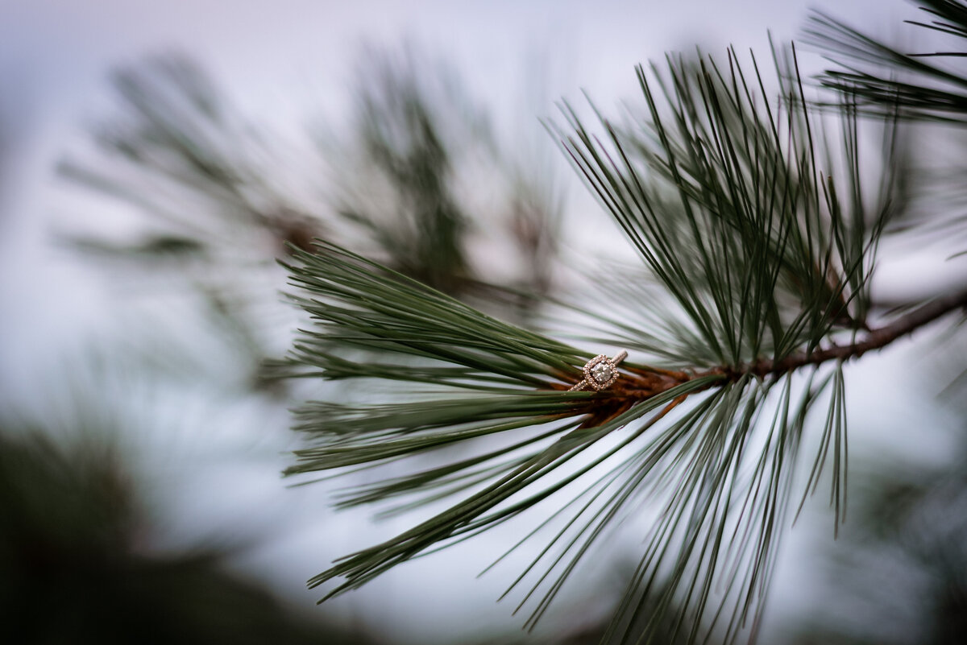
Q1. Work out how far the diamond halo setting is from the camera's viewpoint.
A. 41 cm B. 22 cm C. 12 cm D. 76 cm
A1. B

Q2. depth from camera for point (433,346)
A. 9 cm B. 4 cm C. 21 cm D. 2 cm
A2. C

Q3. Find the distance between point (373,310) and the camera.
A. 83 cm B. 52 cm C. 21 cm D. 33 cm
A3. C

